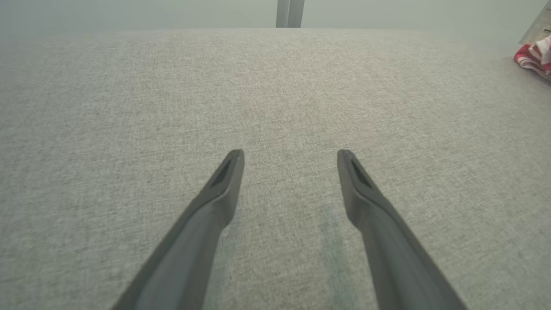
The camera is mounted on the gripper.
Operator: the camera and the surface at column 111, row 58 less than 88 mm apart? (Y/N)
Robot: N
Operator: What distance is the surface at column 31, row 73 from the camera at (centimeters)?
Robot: About 18.1 cm
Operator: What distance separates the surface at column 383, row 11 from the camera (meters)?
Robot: About 0.647 m
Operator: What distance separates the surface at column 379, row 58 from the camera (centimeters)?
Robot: About 25.2 cm
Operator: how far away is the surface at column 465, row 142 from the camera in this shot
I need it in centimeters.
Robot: About 16.5 cm
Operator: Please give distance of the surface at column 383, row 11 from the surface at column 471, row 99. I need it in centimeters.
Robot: About 58.9 cm
